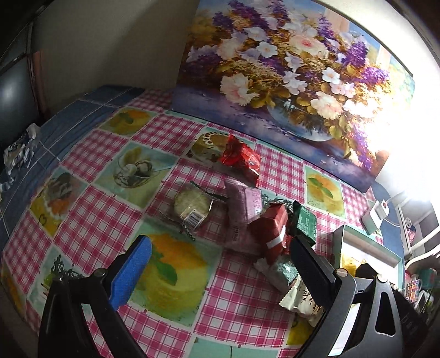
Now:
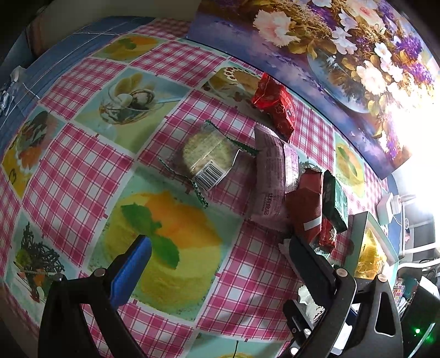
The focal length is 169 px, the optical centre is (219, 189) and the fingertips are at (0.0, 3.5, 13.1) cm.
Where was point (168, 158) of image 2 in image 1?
[166, 210]
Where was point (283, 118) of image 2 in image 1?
[247, 169]
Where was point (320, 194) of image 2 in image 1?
[275, 219]
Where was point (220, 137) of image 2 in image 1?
[199, 192]
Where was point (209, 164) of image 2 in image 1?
[193, 212]
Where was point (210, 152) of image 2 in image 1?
[193, 203]
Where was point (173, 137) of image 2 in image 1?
[168, 196]
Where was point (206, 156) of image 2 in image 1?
[190, 206]
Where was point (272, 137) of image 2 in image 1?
[236, 186]
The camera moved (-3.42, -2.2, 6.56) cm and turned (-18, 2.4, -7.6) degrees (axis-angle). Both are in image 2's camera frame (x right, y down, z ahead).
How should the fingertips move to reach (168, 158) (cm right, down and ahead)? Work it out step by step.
In image 1: (166, 210)
Lens distortion: too large to triangulate
Estimated depth ≈ 16.1 cm
Right of the camera ≈ -5.0 cm
Down from the camera ≈ -3.1 cm
From the fingertips = (right, down, depth) − fingertips = (-5.0, -3.1, 16.1) − (0.0, 3.5, 13.1) = (-5.0, -6.6, 3.0) cm
Is that point where the fingertips would close? no
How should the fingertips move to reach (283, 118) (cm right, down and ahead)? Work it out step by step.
In image 1: (247, 169)
Lens distortion: too large to triangulate
Estimated depth ≈ 18.5 cm
Right of the camera ≈ 7.9 cm
Down from the camera ≈ -8.7 cm
From the fingertips = (right, down, depth) − fingertips = (7.9, -8.7, 18.5) − (0.0, 3.5, 13.1) = (7.9, -12.2, 5.4) cm
Is that point where the fingertips would close? no
